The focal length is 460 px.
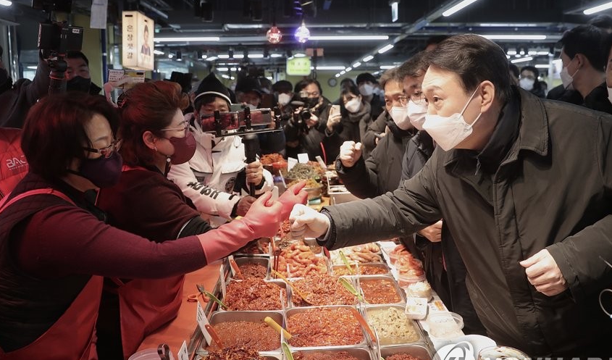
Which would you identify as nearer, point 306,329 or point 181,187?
point 306,329

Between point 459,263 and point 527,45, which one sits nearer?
point 459,263

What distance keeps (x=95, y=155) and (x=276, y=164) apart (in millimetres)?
3724

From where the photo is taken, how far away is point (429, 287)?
2797 mm

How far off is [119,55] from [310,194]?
10073mm

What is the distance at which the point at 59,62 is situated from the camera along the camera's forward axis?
9.90 feet

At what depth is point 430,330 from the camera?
233 centimetres

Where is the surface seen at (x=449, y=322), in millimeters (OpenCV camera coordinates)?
(737, 733, 2315)

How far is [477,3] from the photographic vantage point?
16.3 meters

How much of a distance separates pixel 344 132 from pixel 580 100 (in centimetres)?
413

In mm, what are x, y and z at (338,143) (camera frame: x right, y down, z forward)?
(534, -586, 7481)

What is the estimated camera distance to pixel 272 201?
7.45 feet

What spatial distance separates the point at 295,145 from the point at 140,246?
19.1 ft

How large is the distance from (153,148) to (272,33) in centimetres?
721

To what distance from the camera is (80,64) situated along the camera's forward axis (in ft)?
16.1

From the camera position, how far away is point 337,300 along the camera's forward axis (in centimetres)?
281

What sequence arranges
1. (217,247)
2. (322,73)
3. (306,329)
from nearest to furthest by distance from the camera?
1. (217,247)
2. (306,329)
3. (322,73)

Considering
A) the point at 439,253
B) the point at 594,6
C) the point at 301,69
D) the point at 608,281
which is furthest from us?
the point at 301,69

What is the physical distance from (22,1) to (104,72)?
2070 mm

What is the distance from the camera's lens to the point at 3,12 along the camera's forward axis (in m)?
10.6

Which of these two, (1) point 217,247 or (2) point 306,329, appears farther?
(2) point 306,329

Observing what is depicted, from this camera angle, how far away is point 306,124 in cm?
726

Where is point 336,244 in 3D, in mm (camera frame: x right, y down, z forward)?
(144, 303, 2152)
